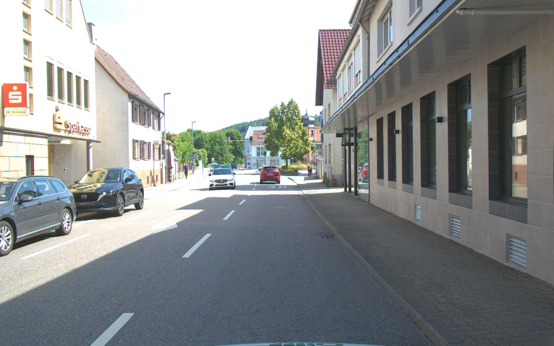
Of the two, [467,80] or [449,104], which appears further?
[449,104]

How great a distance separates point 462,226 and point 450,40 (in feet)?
11.4

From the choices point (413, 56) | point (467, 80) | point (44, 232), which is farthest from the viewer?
point (44, 232)

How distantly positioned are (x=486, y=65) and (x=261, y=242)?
209 inches

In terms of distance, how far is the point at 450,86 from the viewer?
8.89 m

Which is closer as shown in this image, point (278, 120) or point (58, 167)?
point (58, 167)

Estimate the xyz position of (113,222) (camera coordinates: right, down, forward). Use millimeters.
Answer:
(-5048, 1506, 13992)

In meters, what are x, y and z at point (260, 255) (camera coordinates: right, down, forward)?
(-0.37, 1.44, 8.28)

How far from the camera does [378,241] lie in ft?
30.3

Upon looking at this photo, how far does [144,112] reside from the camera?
120ft

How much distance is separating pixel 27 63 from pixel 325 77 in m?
20.2

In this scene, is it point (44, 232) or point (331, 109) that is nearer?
point (44, 232)

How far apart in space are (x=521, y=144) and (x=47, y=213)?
9542 millimetres

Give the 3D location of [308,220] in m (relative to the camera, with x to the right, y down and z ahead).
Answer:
(0.79, 1.44, 13.90)

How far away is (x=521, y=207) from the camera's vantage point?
20.3 feet

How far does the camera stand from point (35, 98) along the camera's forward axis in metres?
18.7

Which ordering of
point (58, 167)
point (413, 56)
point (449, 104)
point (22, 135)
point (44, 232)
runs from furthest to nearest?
point (58, 167) → point (22, 135) → point (44, 232) → point (449, 104) → point (413, 56)

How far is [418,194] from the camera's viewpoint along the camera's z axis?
11255 millimetres

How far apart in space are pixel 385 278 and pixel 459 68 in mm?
4136

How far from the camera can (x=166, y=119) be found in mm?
44305

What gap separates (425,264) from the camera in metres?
6.84

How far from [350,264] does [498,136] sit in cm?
309

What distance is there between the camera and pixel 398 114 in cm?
1315
